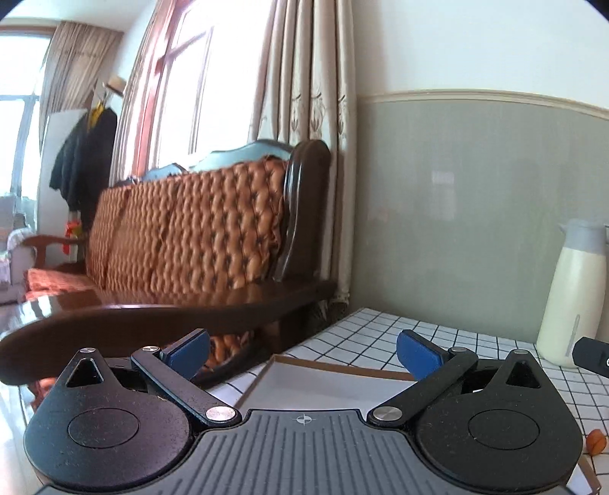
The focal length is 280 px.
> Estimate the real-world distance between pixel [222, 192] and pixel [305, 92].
About 36.2 cm
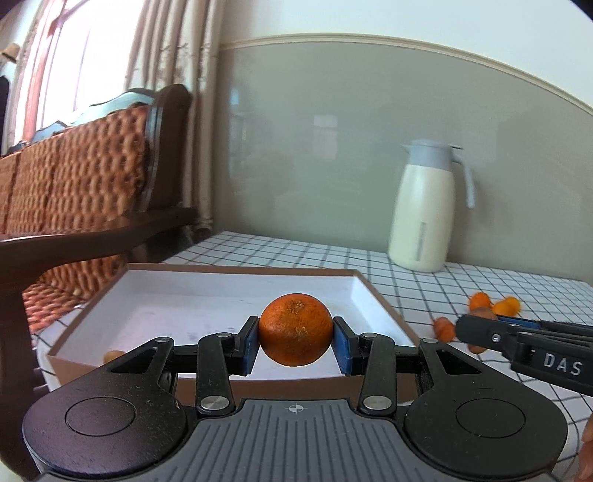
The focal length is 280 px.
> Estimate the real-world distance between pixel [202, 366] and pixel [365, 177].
About 64.7 cm
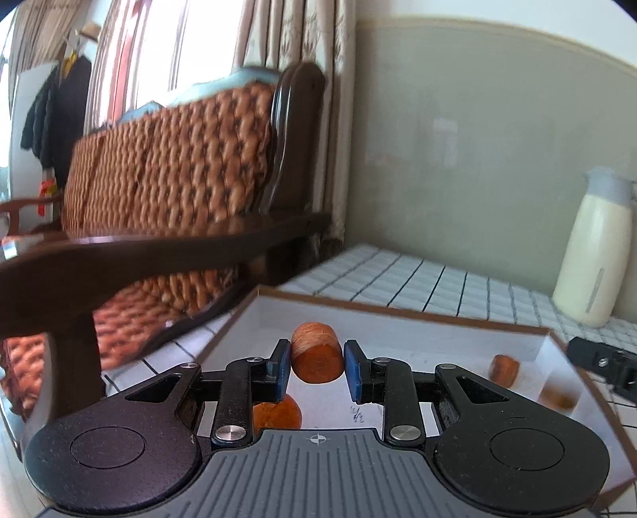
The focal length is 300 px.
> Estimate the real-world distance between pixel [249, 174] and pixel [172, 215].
About 23.8 cm
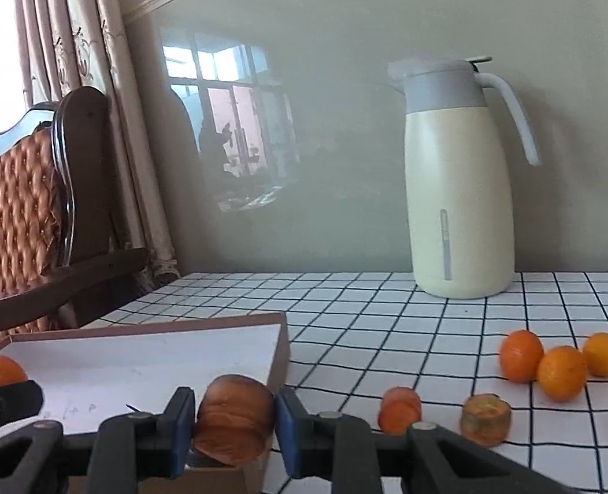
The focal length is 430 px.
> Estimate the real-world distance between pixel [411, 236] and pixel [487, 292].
About 11.6 cm
